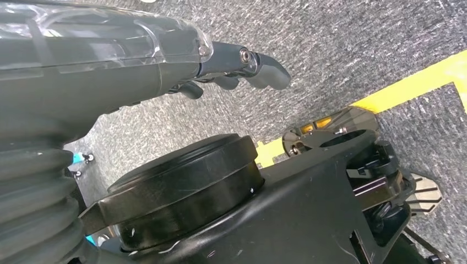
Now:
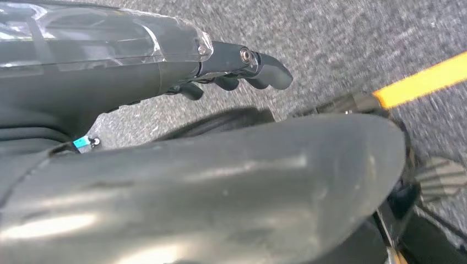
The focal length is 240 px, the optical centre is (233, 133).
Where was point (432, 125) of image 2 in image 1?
[408, 144]
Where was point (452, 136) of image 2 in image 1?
[426, 155]
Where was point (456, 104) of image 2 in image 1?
[428, 125]
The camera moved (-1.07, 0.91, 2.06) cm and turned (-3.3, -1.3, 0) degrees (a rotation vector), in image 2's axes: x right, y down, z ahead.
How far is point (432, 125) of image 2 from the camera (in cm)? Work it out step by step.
Match in image 1: (408, 144)
Lens distortion: small
With the camera's turn undone = (408, 144) rotated by (3.3, 1.3, 0) degrees = (416, 130)
Parallax in x = 416 - 432 = -16 px
Pixels from centre = 416 - 233 = 183 px
Depth = (focal length * move right - pixels from centre * move ahead) / parallax = (240 * (-1.07) - 183 * 2.06) / (-16) = (-256.8 - 376.98) / (-16) = -633.78 / (-16) = 39.6 cm
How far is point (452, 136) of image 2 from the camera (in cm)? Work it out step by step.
Match in image 1: (426, 155)
Lens distortion: small
With the camera's turn undone = (426, 155) rotated by (3.3, 1.3, 0) degrees = (434, 141)
Parallax in x = 434 - 452 = -18 px
Pixels from centre = 434 - 233 = 201 px
Depth = (focal length * move right - pixels from centre * move ahead) / parallax = (240 * (-1.07) - 201 * 2.06) / (-18) = (-256.8 - 414.06) / (-18) = -670.86 / (-18) = 37.3 cm
